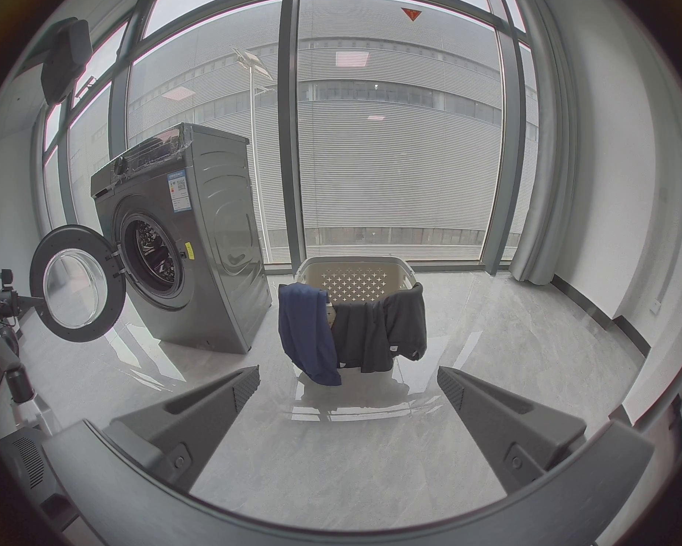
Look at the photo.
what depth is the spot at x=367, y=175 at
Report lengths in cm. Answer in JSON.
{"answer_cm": 111.5}
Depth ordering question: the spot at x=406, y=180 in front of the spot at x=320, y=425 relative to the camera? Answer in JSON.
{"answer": false}
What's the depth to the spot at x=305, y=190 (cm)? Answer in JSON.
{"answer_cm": 115.6}
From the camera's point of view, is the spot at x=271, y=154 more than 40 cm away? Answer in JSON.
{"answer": true}
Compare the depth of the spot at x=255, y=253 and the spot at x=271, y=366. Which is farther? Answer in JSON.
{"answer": "spot at x=255, y=253"}
